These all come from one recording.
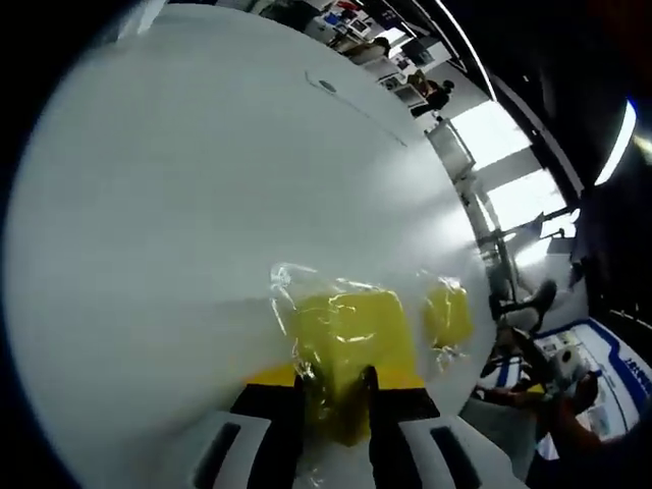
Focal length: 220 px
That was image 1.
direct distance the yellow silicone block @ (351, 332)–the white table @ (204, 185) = 12.4 centimeters
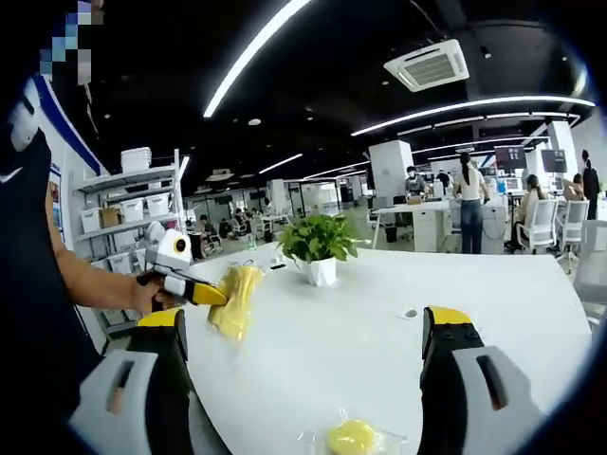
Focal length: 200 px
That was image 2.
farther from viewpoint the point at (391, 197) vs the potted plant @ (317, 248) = the point at (391, 197)
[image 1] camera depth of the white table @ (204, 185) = 11.0 centimeters
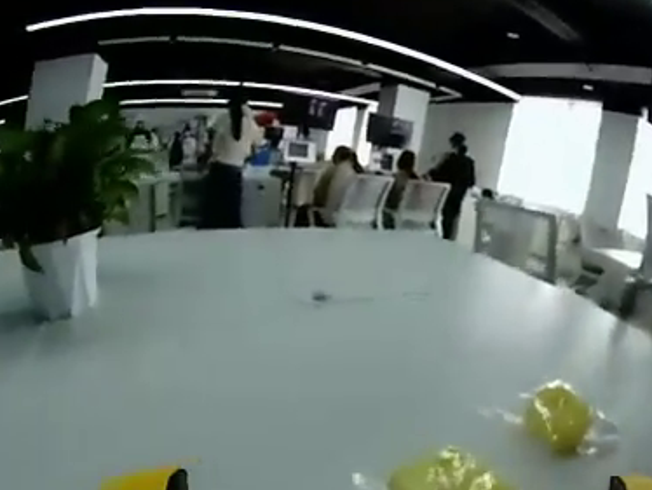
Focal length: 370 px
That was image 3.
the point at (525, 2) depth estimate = 223.8 centimeters
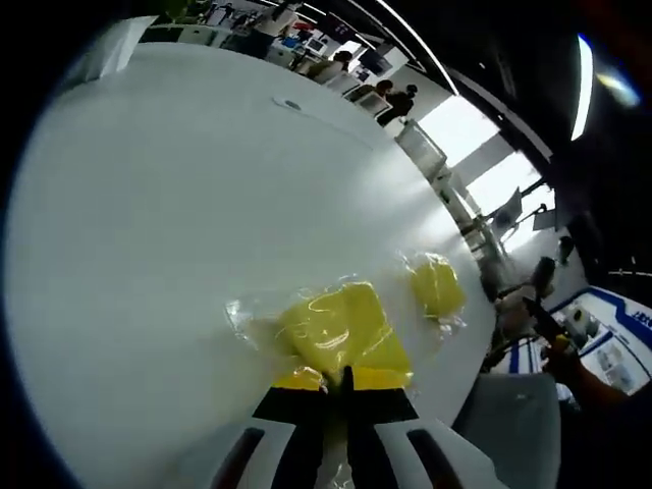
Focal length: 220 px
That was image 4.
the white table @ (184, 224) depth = 11.2 centimeters
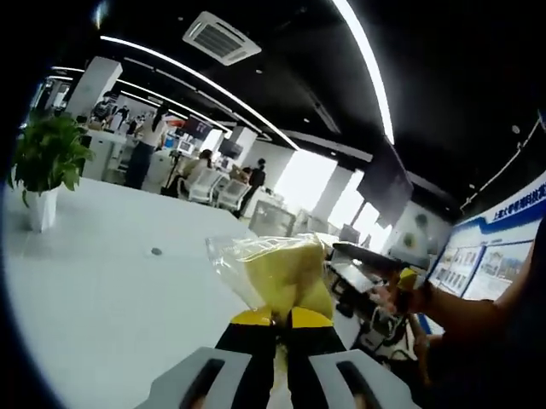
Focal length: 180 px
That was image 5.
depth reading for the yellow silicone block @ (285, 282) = 11.1 centimeters
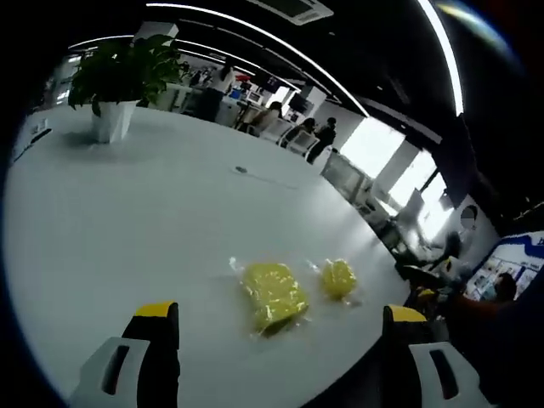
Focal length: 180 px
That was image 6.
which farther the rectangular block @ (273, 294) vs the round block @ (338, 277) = the round block
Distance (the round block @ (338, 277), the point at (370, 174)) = 400.5 centimeters
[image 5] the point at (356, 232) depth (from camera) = 102.8 centimeters
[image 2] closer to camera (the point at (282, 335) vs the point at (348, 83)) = the point at (282, 335)
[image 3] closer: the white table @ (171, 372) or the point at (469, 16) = the white table @ (171, 372)
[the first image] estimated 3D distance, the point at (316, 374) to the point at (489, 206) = 362.5 centimeters
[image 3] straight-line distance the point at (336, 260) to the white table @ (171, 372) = 47.6 centimeters
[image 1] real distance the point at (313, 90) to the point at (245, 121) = 16.0 centimeters
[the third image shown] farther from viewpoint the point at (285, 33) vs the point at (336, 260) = the point at (285, 33)
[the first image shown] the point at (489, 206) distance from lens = 266.0 centimeters
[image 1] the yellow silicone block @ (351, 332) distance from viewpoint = 10.9 centimeters
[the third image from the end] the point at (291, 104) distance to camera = 31.6 centimeters
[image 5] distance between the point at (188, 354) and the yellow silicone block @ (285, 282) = 30.8 centimeters
